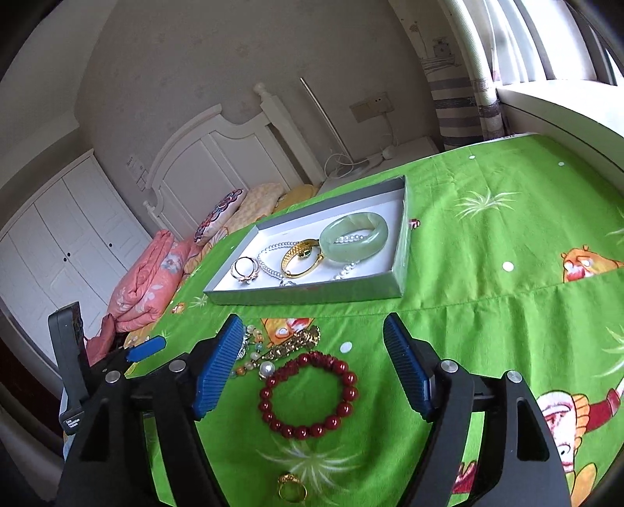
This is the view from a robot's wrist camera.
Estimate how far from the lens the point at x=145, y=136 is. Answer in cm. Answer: Somewhere near 125.5 cm.
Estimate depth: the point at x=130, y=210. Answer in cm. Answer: It's 187.6 cm away.
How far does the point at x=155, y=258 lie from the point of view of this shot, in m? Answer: Estimated at 1.118 m.
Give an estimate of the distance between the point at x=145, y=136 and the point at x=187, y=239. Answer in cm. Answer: Looks like 87.9 cm.
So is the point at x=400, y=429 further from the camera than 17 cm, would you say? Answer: no
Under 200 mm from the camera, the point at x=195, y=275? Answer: no
